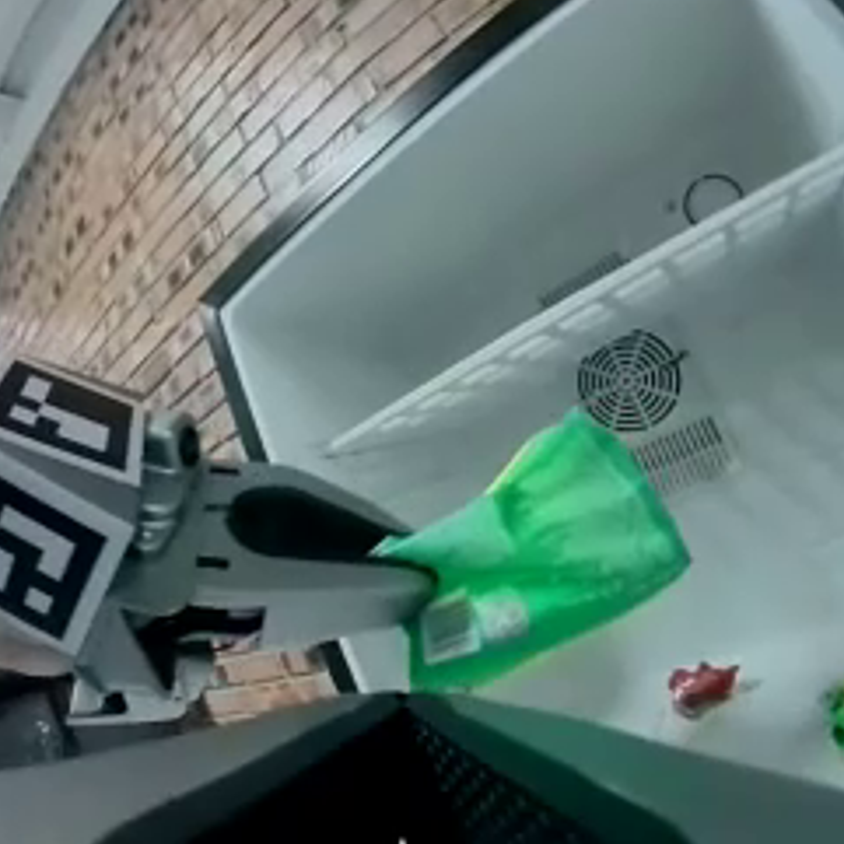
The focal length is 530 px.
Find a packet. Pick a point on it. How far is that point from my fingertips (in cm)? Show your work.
Where the fingertips would meet: pixel (370, 675), depth ~ 10.7 cm
Packet: pixel (541, 544), depth ~ 20.9 cm
Ahead = object depth - fingertip depth = 20.9 - 10.7 = 10.2 cm
Right of the fingertips ~ 6.3 cm
Down from the fingertips ~ -0.5 cm
Straight-line distance = sqrt(ahead**2 + right**2 + down**2) = sqrt(10.2**2 + 6.3**2 + (-0.5)**2) = 12.0 cm
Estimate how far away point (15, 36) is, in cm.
118.5
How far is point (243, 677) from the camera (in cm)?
90.9
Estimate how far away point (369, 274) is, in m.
0.36
